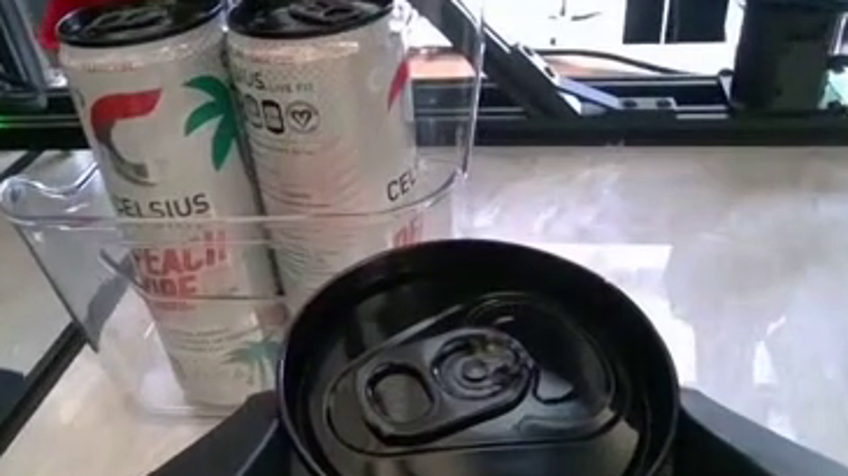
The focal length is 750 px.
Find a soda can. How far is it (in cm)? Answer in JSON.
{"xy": [319, 66], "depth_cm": 21.6}
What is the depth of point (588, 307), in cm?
11.0
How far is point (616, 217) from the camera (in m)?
0.42
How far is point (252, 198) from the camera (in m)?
0.27
